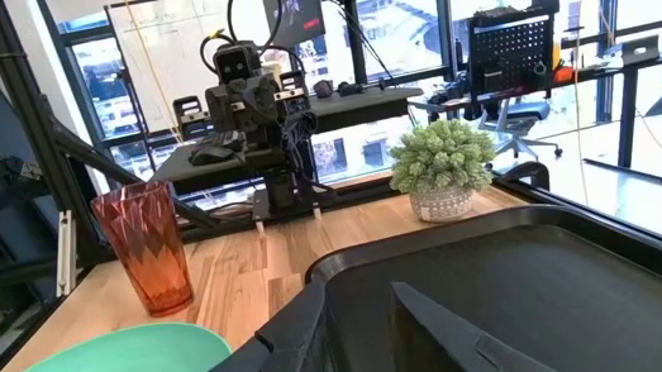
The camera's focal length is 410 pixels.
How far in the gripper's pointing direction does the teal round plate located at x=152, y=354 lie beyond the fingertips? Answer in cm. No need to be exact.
Around 25 centimetres forward.
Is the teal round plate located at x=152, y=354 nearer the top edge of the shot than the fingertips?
No.
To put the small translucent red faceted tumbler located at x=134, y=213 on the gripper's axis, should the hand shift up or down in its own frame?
It's down in the gripper's frame.
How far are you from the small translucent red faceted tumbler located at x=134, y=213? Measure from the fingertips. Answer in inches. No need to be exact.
17 inches.
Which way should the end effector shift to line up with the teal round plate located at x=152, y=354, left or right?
left
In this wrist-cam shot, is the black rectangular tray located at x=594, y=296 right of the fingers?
yes
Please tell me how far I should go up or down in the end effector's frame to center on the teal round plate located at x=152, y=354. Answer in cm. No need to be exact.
You'd move 21 centimetres down.
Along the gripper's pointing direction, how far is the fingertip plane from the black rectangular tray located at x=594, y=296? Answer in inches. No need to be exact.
The black rectangular tray located at x=594, y=296: 10 inches.
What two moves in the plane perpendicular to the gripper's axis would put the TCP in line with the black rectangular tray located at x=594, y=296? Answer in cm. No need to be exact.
You'd move 25 centimetres right and 14 centimetres down.
